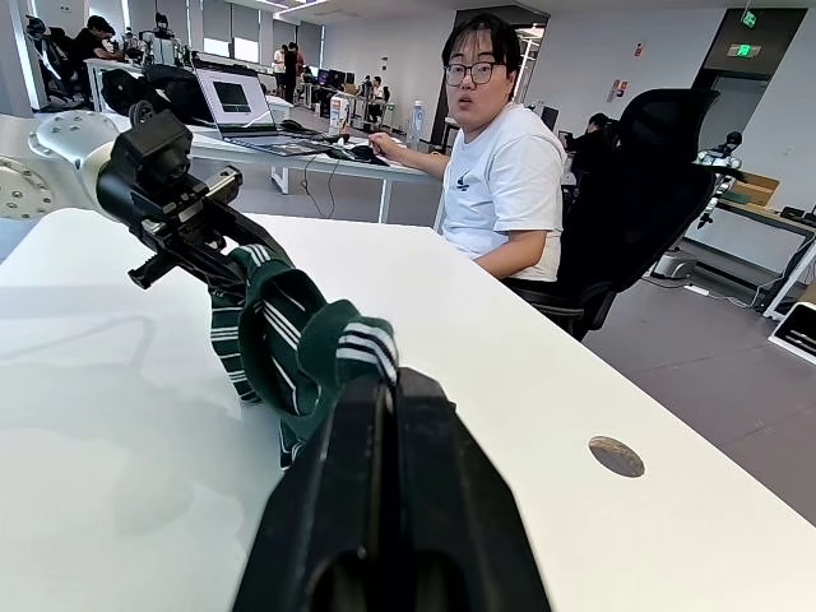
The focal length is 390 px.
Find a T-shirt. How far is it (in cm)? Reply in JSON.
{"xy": [502, 175], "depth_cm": 97.0}
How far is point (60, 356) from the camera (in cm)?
34.7
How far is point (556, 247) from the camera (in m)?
1.02
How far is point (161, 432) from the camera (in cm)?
30.0
